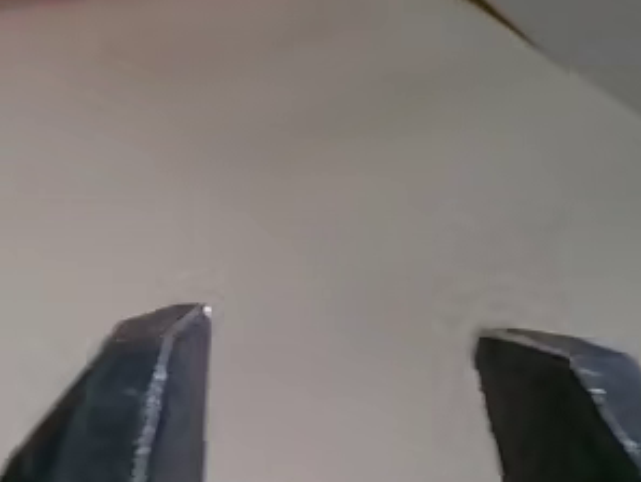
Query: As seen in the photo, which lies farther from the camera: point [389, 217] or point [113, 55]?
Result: point [113, 55]
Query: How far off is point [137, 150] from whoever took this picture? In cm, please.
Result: about 24.2 cm
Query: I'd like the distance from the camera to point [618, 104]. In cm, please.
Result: about 26.2 cm
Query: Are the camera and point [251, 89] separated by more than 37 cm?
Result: no
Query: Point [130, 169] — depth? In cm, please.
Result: about 23.5 cm
